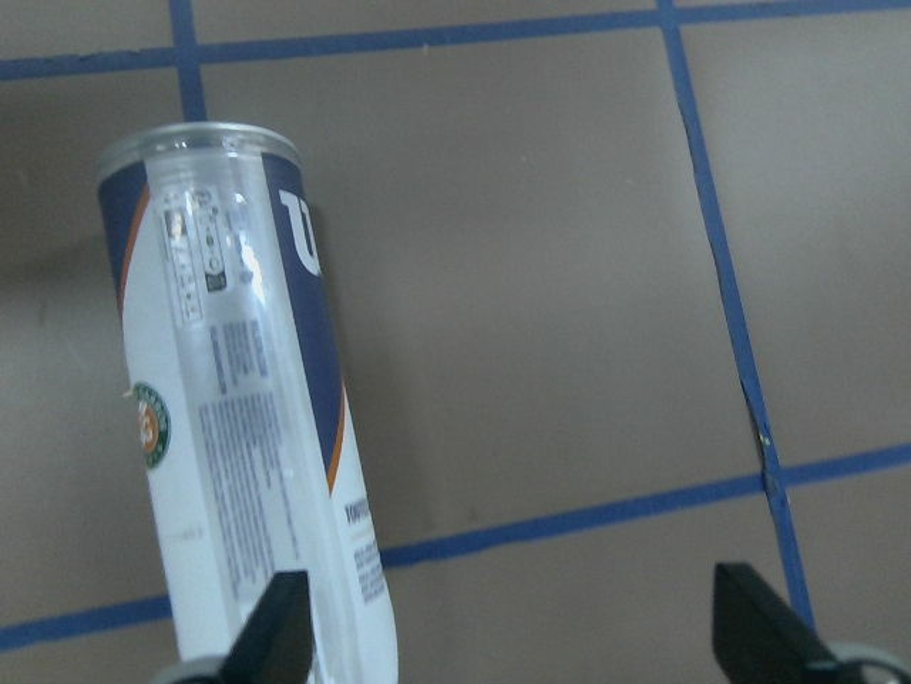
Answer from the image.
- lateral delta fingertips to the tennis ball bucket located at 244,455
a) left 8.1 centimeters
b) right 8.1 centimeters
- a)
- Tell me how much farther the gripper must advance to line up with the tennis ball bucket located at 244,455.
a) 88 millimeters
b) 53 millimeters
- b)
